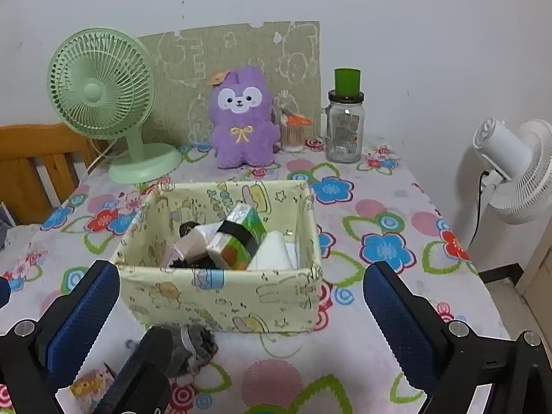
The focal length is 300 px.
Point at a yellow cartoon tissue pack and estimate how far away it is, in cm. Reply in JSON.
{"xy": [91, 383], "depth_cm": 23.1}
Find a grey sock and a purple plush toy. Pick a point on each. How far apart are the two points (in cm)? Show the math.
Grey sock: pixel (189, 348), depth ≈ 24.3 cm
Purple plush toy: pixel (241, 117), depth ≈ 59.4 cm
Difference across the image ≈ 28.0 cm
Depth difference = 59.4 − 24.3 = 35.1 cm
Distance = √(difference across the image² + depth difference²) = √(28.0² + 35.1²) = 44.9 cm
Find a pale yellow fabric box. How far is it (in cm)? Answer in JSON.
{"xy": [145, 284], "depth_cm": 25.4}
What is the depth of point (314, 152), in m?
0.653
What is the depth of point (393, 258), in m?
0.355
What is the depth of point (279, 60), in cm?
64.5
